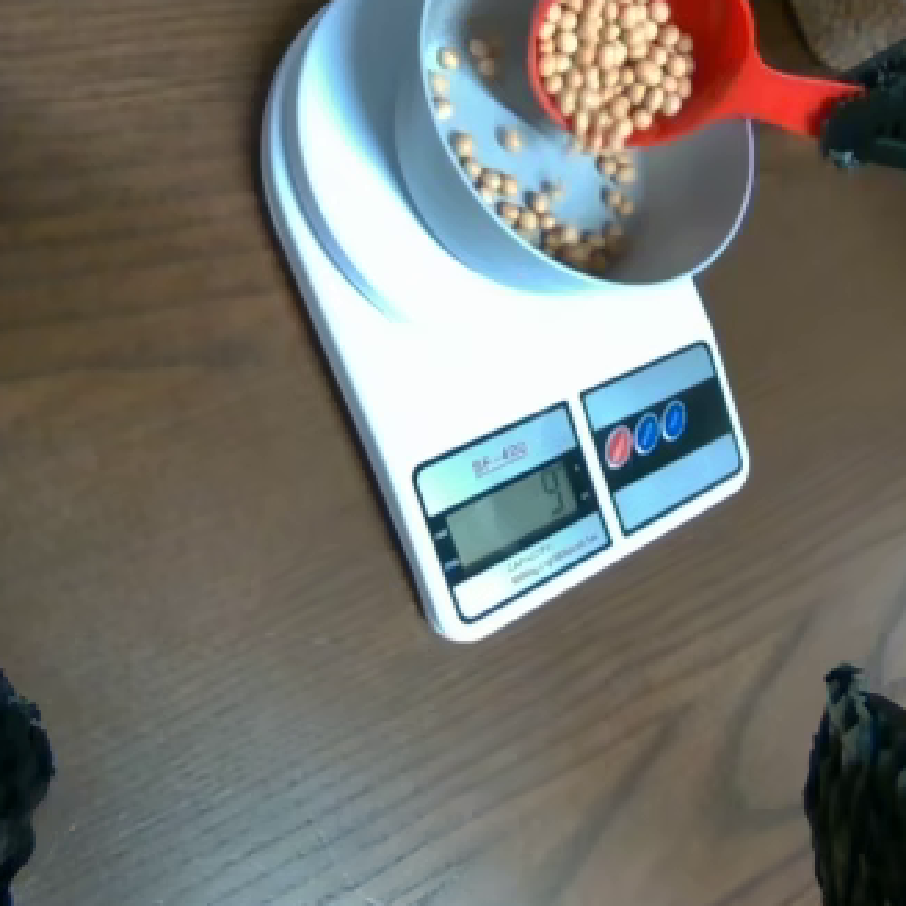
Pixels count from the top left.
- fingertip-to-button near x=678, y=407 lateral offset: Right by 9 centimetres
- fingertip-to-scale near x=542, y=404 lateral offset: Right by 4 centimetres
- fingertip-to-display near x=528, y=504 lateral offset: Right by 3 centimetres
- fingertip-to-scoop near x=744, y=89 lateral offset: Right by 9 centimetres
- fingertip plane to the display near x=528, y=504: 19 centimetres
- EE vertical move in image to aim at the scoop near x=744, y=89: Up
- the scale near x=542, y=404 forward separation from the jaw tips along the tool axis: 21 centimetres
